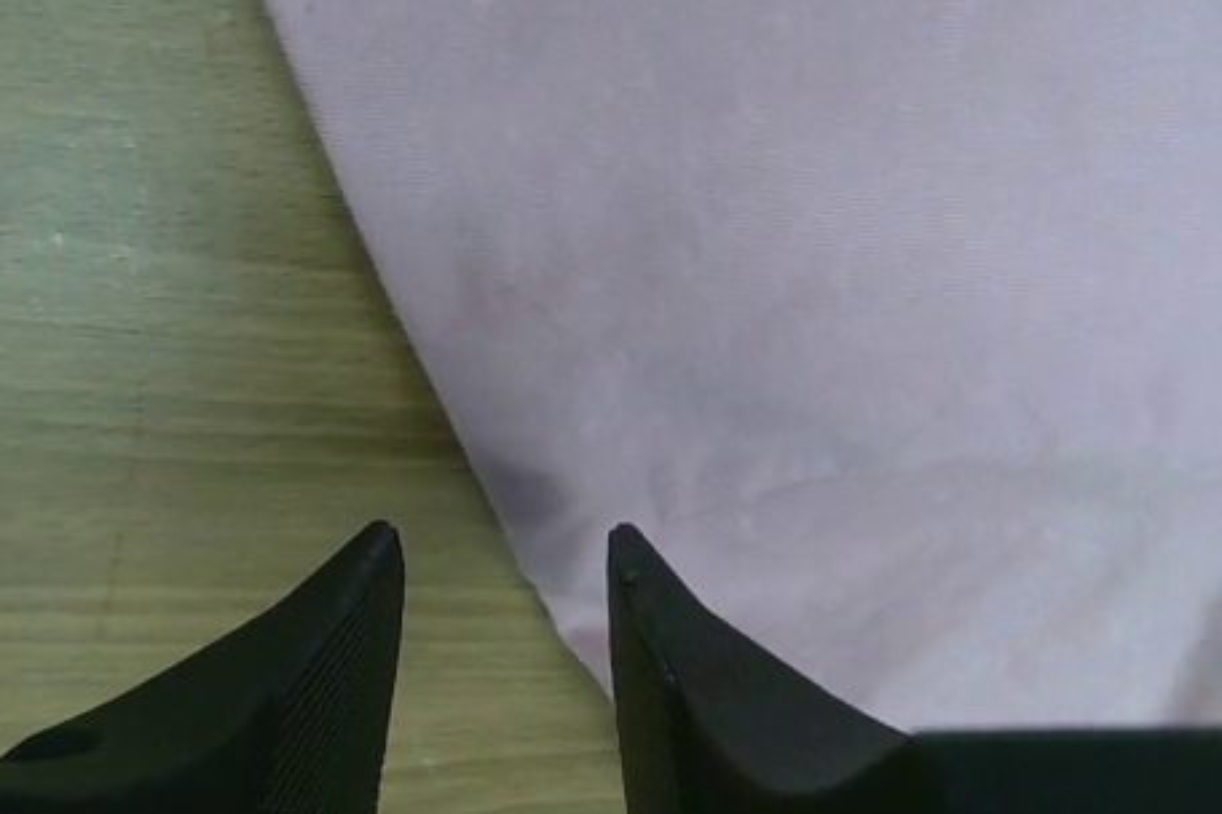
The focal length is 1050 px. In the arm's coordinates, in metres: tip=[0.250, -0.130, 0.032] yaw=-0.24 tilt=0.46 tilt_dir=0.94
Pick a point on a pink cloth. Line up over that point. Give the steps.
Pink cloth: at (907, 250)
Where the gripper would land: (481, 488)
Error right in the image ≈ 0.067 m
Error up in the image ≈ 0.034 m
Image right, in the arm's axes = (cos(yaw), sin(yaw)) = (cos(-0.24), sin(-0.24)) = (0.971, -0.238)
Image up, in the arm's axes = (-sin(yaw), cos(yaw)) = (0.238, 0.971)
Move = error right * image right + error up * image up = 0.067 * (0.971, -0.238) + 0.034 * (0.238, 0.971) = (0.073, 0.017) m
Goal = tip + move = (0.250, -0.130) + (0.073, 0.017) = (0.323, -0.113) m
Distance to move = sqrt(0.073^2 + 0.017^2) = 0.075 m
Lined up before moving (within 0.02 m)? 0.075 >= 0.02, so no
